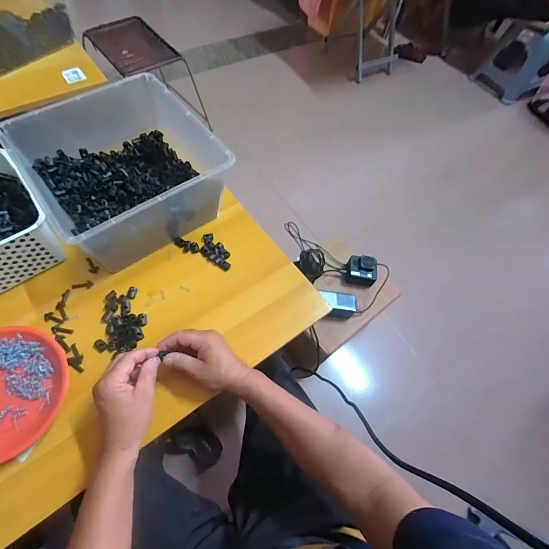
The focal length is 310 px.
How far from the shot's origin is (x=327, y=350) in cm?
79.6

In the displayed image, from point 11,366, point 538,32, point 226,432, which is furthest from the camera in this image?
point 538,32

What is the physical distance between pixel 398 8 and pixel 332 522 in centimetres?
272.7

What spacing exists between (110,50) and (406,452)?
2494mm

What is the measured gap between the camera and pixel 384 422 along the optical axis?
189.9 cm

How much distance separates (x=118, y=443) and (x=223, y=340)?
190mm

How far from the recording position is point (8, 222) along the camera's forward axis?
491 millimetres

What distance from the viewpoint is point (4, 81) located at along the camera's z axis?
0.773m

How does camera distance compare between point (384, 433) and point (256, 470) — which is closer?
point (256, 470)

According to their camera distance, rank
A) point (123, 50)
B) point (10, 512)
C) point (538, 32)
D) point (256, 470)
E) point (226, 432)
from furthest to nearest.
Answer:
point (538, 32)
point (123, 50)
point (226, 432)
point (256, 470)
point (10, 512)

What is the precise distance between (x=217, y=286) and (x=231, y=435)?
1.703ft

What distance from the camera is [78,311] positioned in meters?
0.501

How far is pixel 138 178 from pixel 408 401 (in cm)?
180.8

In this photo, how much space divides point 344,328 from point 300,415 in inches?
18.43

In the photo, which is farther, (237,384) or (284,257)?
(284,257)

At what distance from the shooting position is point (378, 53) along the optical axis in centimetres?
240.4

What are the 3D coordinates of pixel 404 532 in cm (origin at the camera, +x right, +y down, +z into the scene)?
(13.3, 26.7, 30.8)

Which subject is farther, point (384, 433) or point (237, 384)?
point (384, 433)

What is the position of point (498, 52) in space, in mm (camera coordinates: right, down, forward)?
(1384, -1372, 2141)

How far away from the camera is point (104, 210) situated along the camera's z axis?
58.0 centimetres

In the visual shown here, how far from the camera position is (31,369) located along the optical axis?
436 mm

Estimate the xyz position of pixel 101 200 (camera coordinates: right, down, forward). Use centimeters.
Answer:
(-34.8, -14.7, 59.8)

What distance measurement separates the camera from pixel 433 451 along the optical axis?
1708 mm
